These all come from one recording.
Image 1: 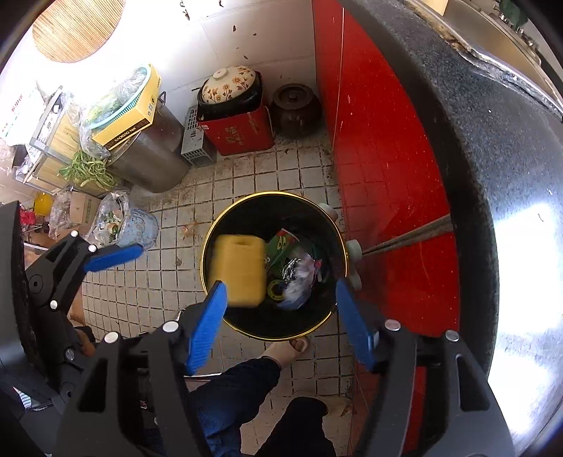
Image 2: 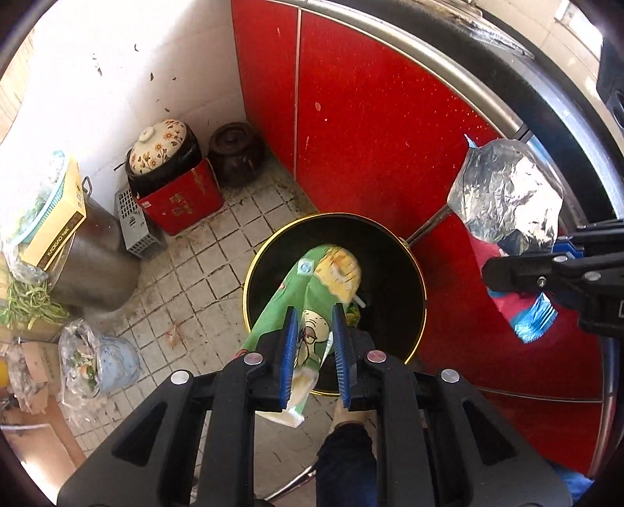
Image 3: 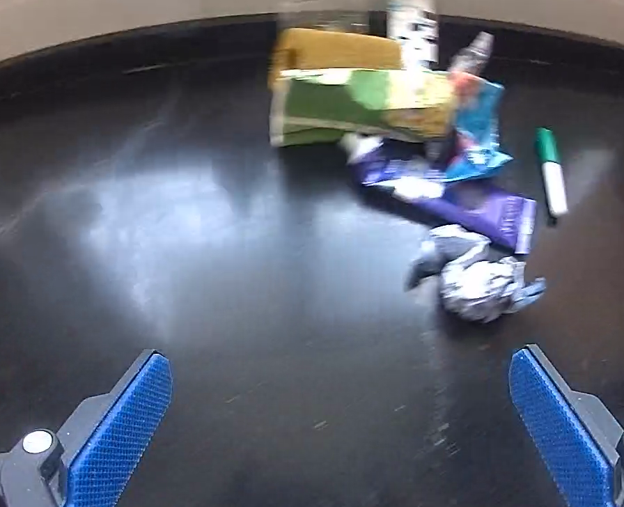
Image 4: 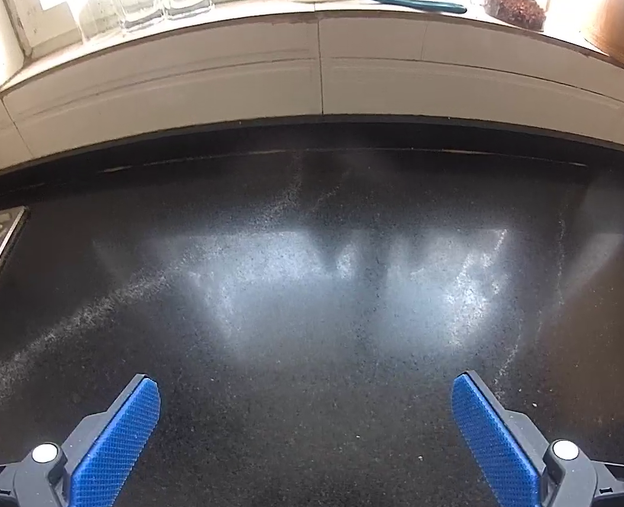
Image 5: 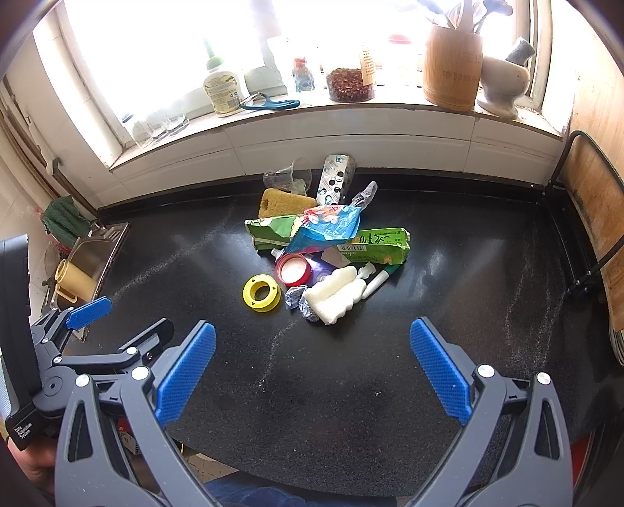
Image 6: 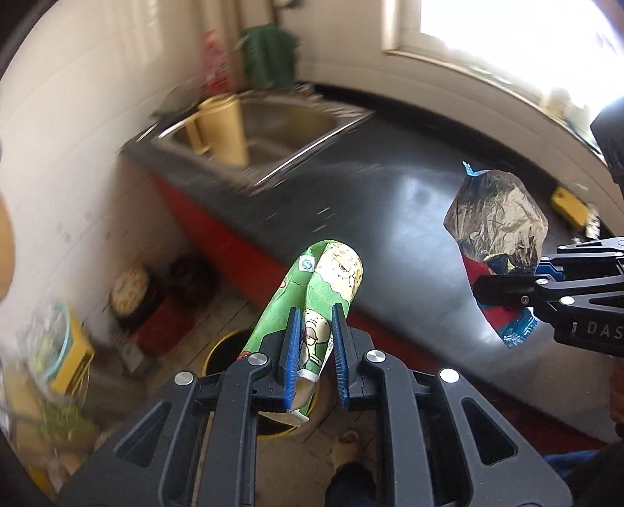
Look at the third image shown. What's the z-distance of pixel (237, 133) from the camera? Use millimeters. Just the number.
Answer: 323
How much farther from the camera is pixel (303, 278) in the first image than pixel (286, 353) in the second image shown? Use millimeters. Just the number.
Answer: 413
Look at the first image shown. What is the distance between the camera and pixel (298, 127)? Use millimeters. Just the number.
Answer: 794
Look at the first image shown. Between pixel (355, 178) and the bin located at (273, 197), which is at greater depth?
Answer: pixel (355, 178)
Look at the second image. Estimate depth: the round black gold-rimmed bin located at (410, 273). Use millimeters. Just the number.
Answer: 321
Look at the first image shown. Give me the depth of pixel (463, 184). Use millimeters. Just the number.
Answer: 71
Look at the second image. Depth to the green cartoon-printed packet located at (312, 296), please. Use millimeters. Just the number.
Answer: 139
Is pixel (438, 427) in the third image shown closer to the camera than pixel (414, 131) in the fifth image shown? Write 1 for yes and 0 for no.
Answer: 1
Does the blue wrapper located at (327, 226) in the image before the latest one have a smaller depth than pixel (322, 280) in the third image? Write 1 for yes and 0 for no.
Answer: 0
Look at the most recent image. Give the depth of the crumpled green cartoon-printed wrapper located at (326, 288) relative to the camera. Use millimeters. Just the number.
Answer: 160
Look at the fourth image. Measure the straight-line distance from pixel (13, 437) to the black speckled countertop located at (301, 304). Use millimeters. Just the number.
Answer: 300
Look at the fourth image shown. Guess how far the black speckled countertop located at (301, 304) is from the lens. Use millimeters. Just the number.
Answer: 294
